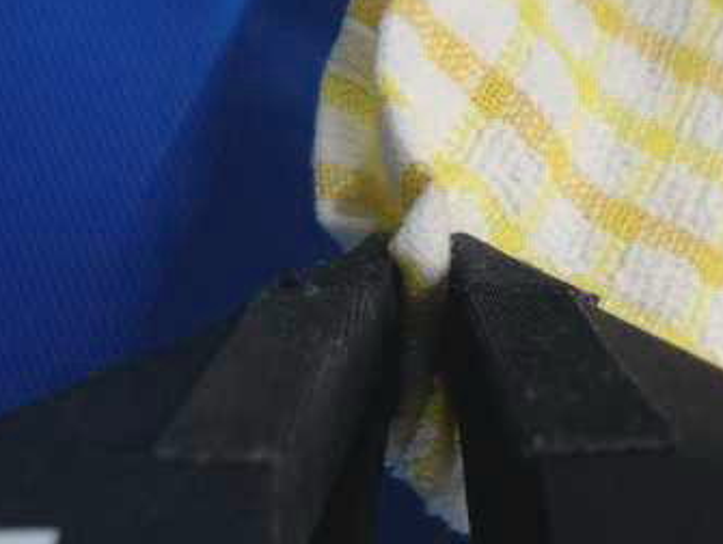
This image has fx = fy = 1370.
For the log: distance between pixel <467, 31> and pixel <536, 204>?
(A) 26 millimetres
(B) 38 millimetres
(C) 57 millimetres

A

What's the depth of pixel <44, 121> in this frame?
(A) 222 millimetres
(B) 117 millimetres
(C) 32 millimetres
(D) 62 millimetres

A

Would you say pixel <536, 204> lies more than 120 millimetres from where the camera is?
(A) Yes
(B) No

A

Is pixel <626, 340> located more distant from the camera compared to pixel <674, 257>?
(A) Yes
(B) No

B

In the actual world, pixel <44, 121> is how far from pixel <626, 340>?
(A) 68 millimetres
(B) 574 millimetres
(C) 138 millimetres
(D) 281 millimetres

C

Length of the straight line joining pixel <618, 238> and pixel <674, 257>?

8 millimetres

Check whether the distance from the camera to pixel <467, 31> exceeds 260 millimetres.
(A) Yes
(B) No

B

